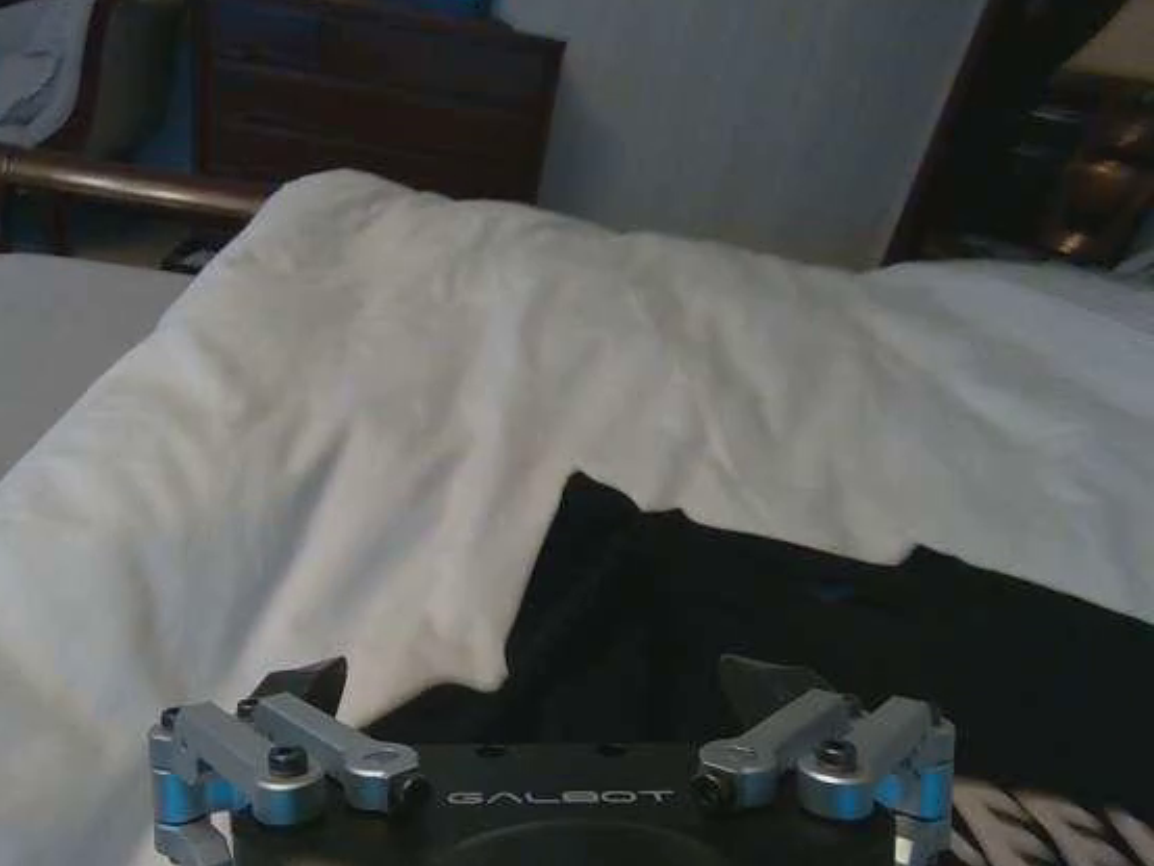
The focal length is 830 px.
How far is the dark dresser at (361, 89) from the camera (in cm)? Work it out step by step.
Actual size ≈ 112.4 cm
Edge pixels: (197, 76), (550, 105)
Size in pixels = √((550 - 197)² + (105 - 76)²) = 354 px
Depth = focal length × actual size / size in pixels = 830 × 112.4 / 354 = 263.5 cm
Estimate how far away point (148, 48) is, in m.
2.547
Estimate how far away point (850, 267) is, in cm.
343.6
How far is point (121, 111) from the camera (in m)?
2.571
